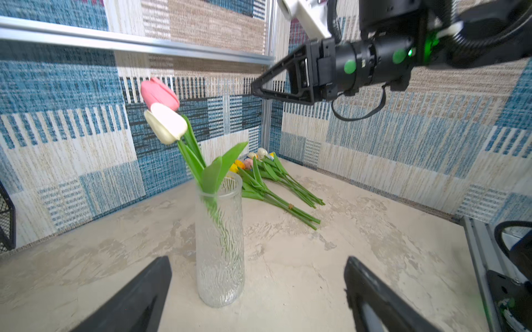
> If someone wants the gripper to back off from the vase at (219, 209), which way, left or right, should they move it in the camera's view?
right
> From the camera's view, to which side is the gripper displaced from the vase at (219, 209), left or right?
right
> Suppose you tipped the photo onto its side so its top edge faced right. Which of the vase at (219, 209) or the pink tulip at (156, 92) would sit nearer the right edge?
the pink tulip
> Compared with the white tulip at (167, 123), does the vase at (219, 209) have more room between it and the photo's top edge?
yes
